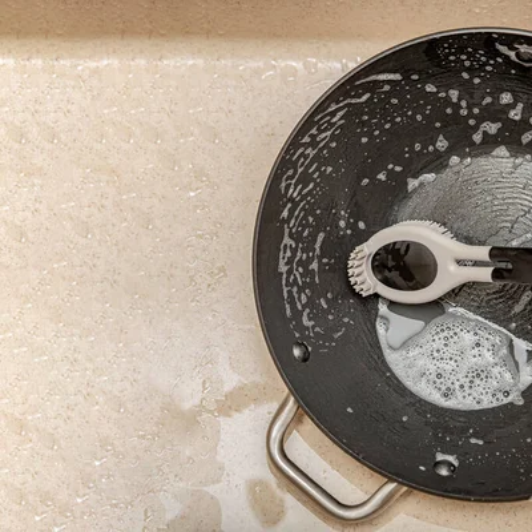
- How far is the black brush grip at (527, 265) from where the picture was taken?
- The black brush grip at (527, 265) has a depth from the camera of 76.0cm.
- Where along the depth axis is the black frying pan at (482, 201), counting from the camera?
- The estimated depth of the black frying pan at (482, 201) from the camera is 86.4cm.
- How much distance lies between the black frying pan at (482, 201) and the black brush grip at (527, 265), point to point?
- From the black frying pan at (482, 201) to the black brush grip at (527, 265) it is 11.6cm.
